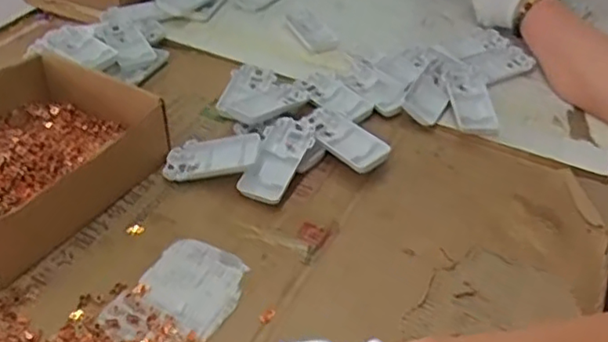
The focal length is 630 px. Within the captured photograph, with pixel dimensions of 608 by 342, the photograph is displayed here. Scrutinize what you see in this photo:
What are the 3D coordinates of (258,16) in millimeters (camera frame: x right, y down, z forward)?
(-61, -205, 828)

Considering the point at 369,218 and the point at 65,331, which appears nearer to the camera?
the point at 65,331

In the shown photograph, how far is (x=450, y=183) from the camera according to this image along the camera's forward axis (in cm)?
61.5

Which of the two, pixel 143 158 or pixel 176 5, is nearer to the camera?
pixel 143 158

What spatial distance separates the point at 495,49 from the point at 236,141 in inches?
14.70

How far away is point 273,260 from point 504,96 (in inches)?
13.70

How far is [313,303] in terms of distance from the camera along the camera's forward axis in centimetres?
49.6

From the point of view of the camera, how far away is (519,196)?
60.7cm

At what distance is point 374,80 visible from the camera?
0.70m

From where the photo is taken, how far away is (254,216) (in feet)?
1.87

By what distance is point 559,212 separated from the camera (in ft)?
1.95

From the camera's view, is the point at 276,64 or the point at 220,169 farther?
the point at 276,64

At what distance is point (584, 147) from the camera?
0.66 metres

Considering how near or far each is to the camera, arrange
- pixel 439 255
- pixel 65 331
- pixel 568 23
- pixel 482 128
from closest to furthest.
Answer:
pixel 65 331, pixel 439 255, pixel 482 128, pixel 568 23

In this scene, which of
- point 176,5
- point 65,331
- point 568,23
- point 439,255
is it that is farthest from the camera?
point 176,5

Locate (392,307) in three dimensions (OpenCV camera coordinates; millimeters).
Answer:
(70, 108, 499)

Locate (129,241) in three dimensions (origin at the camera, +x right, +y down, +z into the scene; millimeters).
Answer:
(-151, 61, 543)

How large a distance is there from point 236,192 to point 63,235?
155 millimetres

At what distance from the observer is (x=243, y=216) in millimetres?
567

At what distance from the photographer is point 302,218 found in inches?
22.45

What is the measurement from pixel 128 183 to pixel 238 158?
0.11m

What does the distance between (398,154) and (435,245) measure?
12.0 cm

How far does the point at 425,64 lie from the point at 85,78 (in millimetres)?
367
